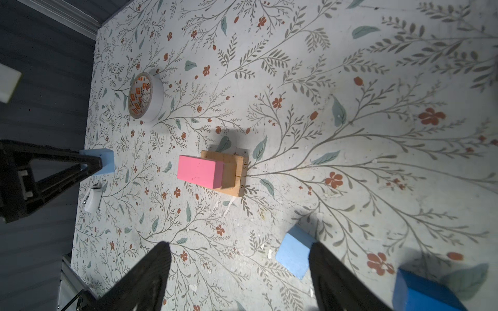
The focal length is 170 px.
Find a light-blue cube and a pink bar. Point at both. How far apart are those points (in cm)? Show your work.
Light-blue cube: at (293, 253), depth ≈ 16.7 cm
Pink bar: at (199, 171), depth ≈ 20.0 cm
Offset across the image ≈ 12.0 cm
Depth offset = 20.0 - 16.7 = 3.3 cm
Total distance = √(offset across the image² + depth offset²) = √(12.0² + 3.3²) = 12.4 cm
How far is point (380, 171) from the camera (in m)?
0.161
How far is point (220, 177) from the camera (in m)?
0.199
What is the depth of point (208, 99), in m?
0.283
